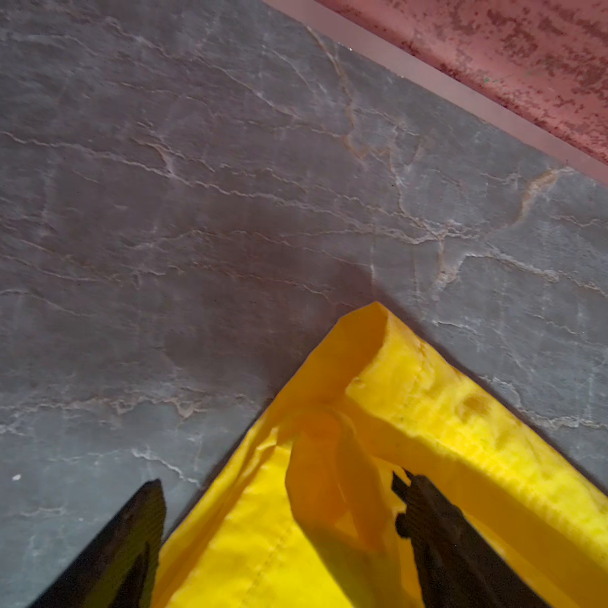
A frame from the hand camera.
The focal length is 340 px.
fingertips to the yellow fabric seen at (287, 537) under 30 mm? no
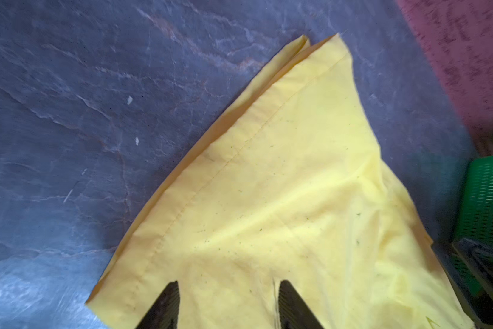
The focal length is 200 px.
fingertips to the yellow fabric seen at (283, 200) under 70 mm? no
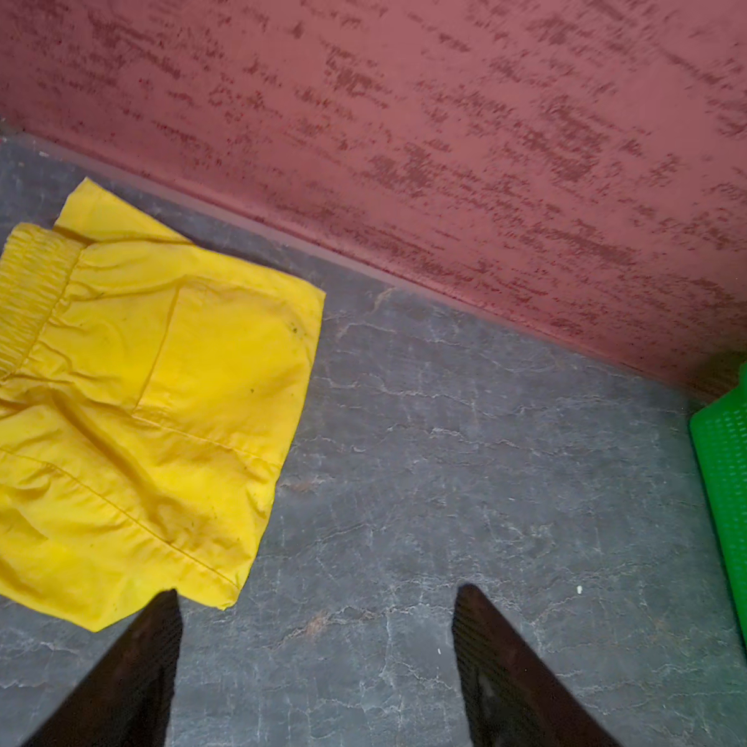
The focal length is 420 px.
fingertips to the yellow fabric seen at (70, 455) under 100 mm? no
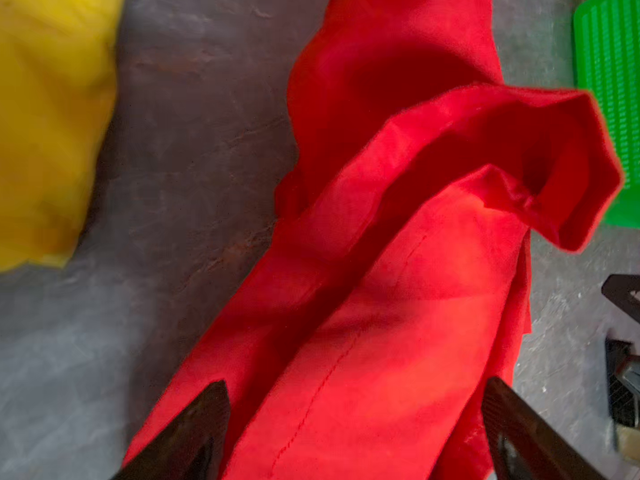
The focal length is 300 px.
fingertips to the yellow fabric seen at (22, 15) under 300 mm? yes
